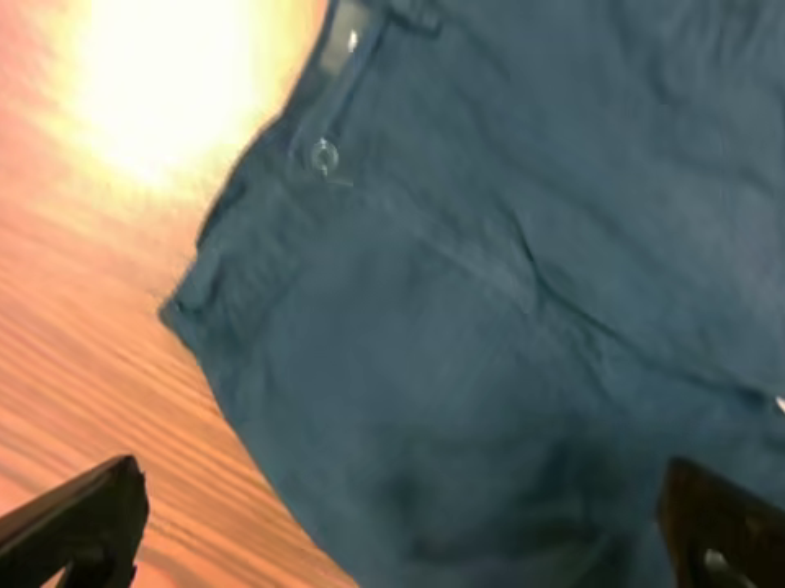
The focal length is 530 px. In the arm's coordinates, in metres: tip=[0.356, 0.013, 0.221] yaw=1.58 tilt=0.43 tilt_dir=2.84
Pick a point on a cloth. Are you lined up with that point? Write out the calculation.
Cloth: at (563, 242)
Spot straight below the gripper: (351, 330)
Error right in the image ≈ 0.136 m
Error up in the image ≈ 0.056 m
Image right, in the arm's axes = (cos(yaw), sin(yaw)) = (cos(1.58), sin(1.58)) = (-0.009, 1.000)
Image up, in the arm's axes = (-sin(yaw), cos(yaw)) = (-1.000, -0.009)
Move = error right × image right + error up × image up = 0.136 × (-0.009, 1.000) + 0.056 × (-1.000, -0.009) = (-0.057, 0.135) m
Target = tip + move = (0.356, 0.013) + (-0.057, 0.135) = (0.299, 0.148) m
Length of the move = √((-0.057)² + 0.135²) = 0.147 m
Lined up (within 0.02 m)? 0.147 ≥ 0.02, so no
